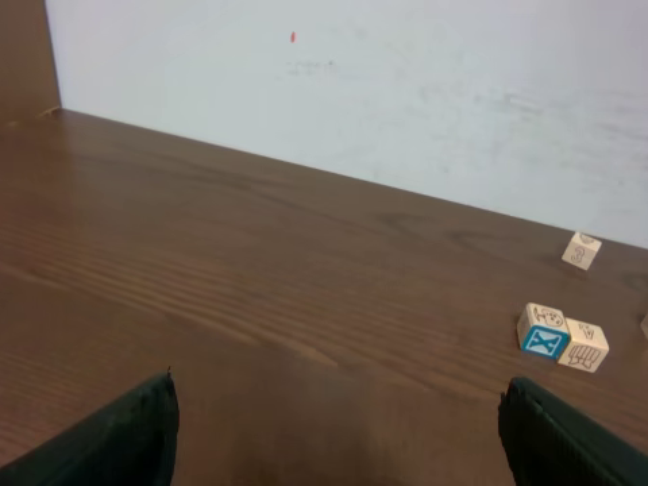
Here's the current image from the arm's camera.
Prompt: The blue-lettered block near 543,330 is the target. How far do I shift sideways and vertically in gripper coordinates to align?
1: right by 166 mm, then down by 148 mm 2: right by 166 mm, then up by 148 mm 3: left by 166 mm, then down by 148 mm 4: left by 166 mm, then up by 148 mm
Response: 1

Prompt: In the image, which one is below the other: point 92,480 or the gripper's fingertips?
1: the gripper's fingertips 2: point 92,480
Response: 2

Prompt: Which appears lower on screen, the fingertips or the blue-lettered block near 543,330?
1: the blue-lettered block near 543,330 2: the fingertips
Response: 2

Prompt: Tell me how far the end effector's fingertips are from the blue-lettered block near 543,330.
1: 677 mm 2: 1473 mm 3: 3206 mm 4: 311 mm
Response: 4

